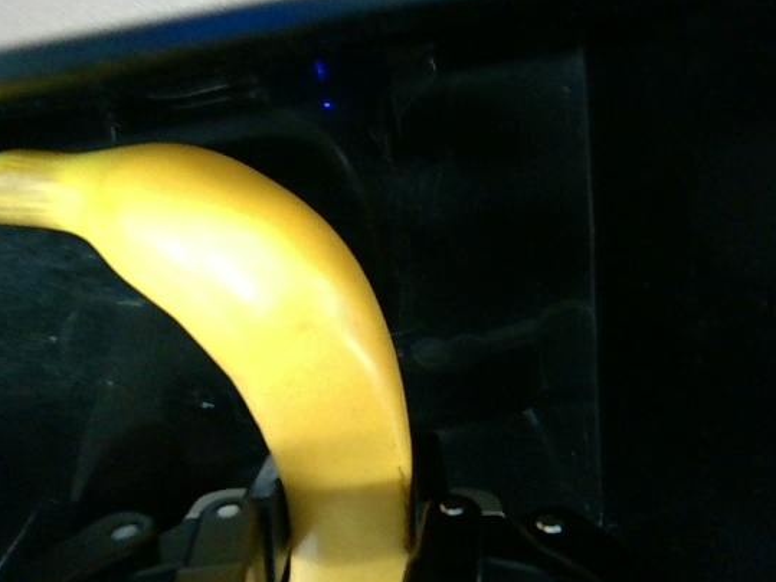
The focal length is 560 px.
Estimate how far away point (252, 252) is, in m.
0.100
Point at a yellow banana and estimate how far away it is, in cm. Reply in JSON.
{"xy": [193, 226], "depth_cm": 10.0}
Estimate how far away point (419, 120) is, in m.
0.173
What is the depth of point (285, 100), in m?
0.168
